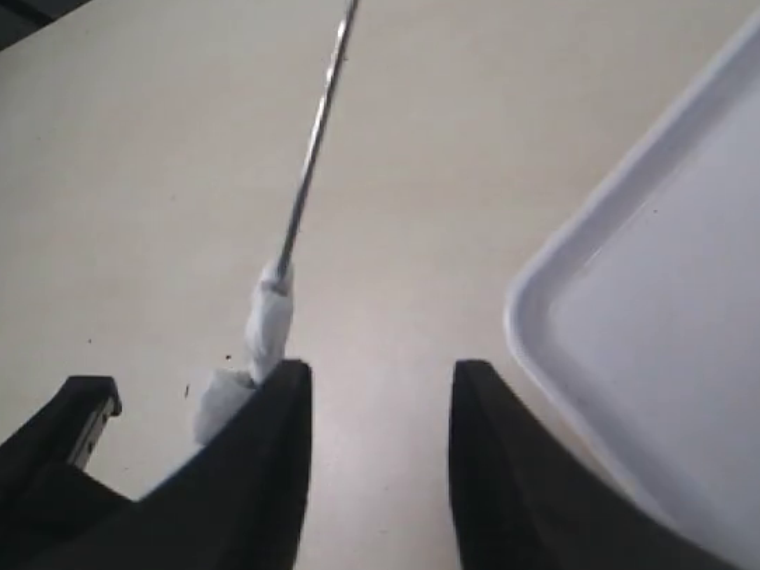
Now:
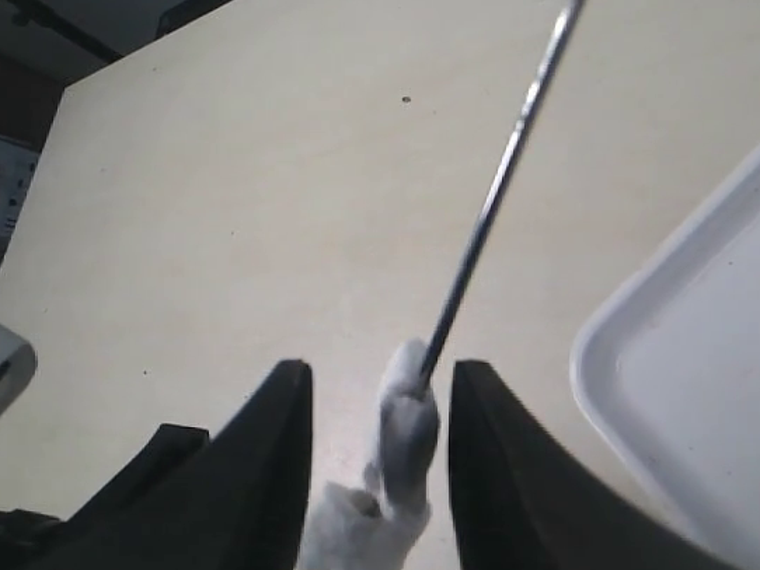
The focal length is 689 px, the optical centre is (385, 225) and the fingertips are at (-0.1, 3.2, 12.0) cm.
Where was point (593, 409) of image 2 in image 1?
[526, 355]
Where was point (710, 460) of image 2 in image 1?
[635, 399]
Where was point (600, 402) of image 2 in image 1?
[533, 348]
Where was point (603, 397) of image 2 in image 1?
[536, 343]
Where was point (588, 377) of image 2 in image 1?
[521, 324]
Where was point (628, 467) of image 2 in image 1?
[561, 410]
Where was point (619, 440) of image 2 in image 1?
[551, 384]
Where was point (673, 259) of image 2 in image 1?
[601, 209]
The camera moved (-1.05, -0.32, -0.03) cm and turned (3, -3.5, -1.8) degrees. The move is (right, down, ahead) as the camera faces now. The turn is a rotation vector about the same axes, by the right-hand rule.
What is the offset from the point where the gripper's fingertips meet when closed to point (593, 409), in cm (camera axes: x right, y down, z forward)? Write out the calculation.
Match in image 1: (526, 355)
Lens distortion: small
Without the rotation = (526, 355) rotated by (-3, 3.5, 1.8) degrees = (568, 400)
Parallax in x = 568 − 593 = -25 px
Pixels from centre = 568 − 385 = 183 px
Depth = (focal length × move right − pixels from centre × move ahead) / parallax = (689 × (-1.05) − 183 × (-0.03)) / (-25) = (-723.45 − (-5.49)) / (-25) = -717.96 / (-25) = 28.7 cm
Right of the camera = (x − centre x) × depth / focal length = (593 − 385) × 28.7 / 689 = 8.7 cm
Down from the camera = (y − centre y) × depth / focal length = (409 − 225) × 28.7 / 689 = 7.7 cm
From the fingertips = (right, down, depth) − fingertips = (8.7, 7.7, 28.7) − (-0.1, 3.2, 12.0) = (8.8, 4.5, 16.7) cm
Is that point where the fingertips would close? no
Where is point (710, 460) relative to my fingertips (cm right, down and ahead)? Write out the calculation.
Match in image 1: (635, 399)
Lens distortion: small
Without the rotation = (635, 399) rotated by (-3, 3.5, 1.8) degrees = (682, 452)
Parallax in x = 682 − 710 = -28 px
Pixels from centre = 682 − 385 = 297 px
Depth = (focal length × move right − pixels from centre × move ahead) / parallax = (689 × (-1.05) − 297 × (-0.03)) / (-28) = (-723.45 − (-8.91)) / (-28) = -714.54 / (-28) = 25.5 cm
Right of the camera ≈ 11.9 cm
Down from the camera ≈ 8.6 cm
From the fingertips = (right, down, depth) − fingertips = (11.9, 8.6, 25.5) − (-0.1, 3.2, 12.0) = (12.0, 5.4, 13.5) cm
Is that point where the fingertips would close? no
